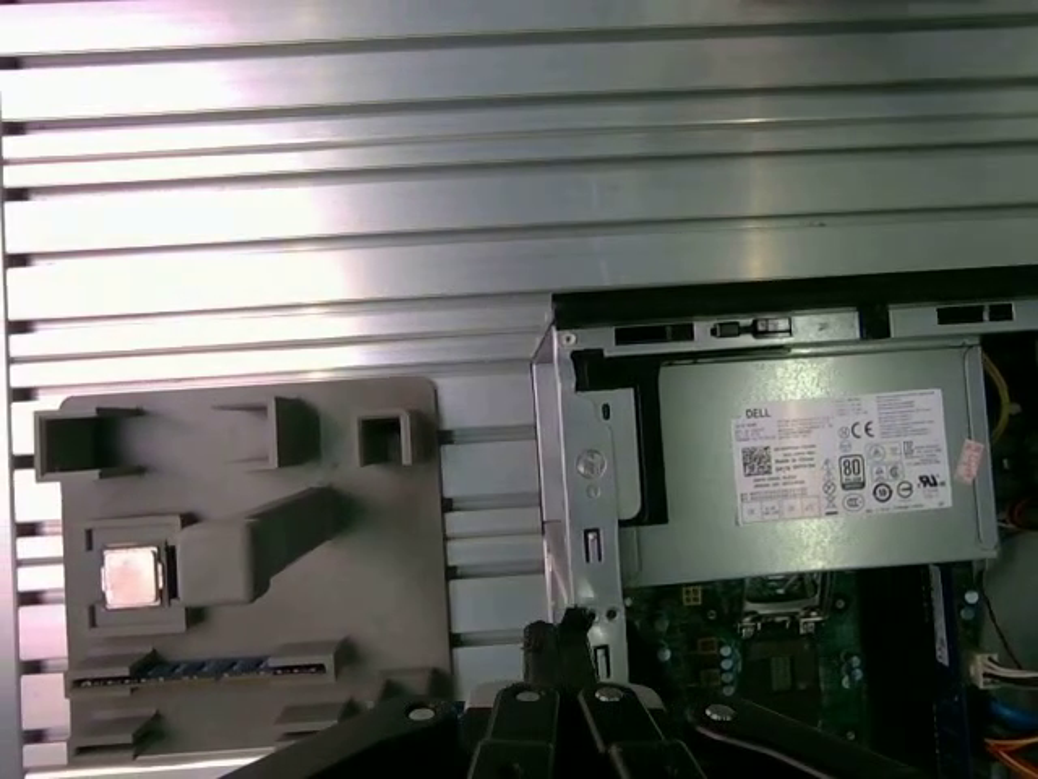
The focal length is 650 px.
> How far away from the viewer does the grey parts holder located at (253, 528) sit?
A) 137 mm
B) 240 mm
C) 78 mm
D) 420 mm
B) 240 mm
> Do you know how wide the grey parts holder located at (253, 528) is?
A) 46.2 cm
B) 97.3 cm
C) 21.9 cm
C) 21.9 cm
